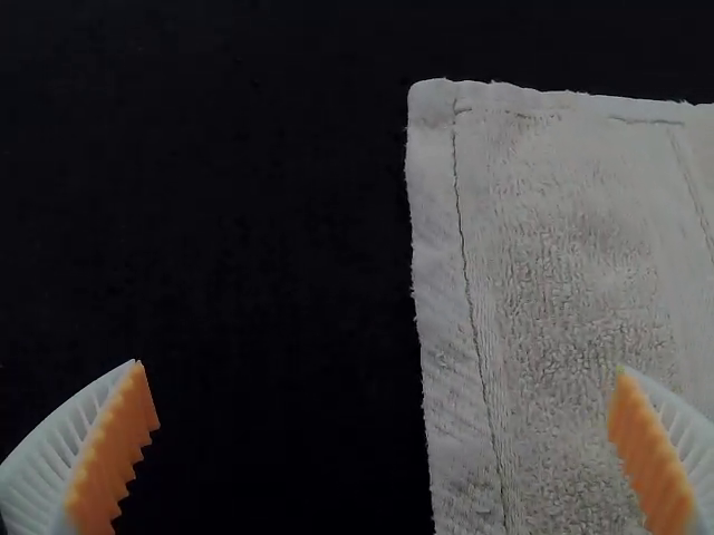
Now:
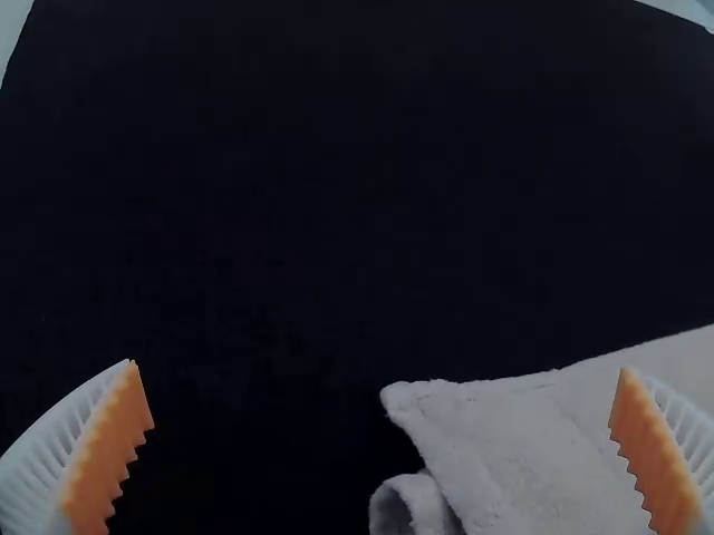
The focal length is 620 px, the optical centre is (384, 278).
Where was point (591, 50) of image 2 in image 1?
out of view
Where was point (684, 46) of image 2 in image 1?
out of view
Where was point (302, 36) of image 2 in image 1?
out of view
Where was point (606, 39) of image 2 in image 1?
out of view
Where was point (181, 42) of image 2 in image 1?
out of view
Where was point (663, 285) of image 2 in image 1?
out of view
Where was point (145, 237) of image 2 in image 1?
[29, 398]
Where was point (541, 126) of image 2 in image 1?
out of view
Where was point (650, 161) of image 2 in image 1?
out of view
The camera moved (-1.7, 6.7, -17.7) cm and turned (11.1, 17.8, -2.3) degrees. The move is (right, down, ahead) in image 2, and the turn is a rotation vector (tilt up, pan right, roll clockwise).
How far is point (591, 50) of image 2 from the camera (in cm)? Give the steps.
Match in image 1: out of view, so can't triangulate
Depth by eye ≈ 53.5 cm
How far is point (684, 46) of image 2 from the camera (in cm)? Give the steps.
Match in image 1: out of view, so can't triangulate
Depth by eye ≈ 58.7 cm
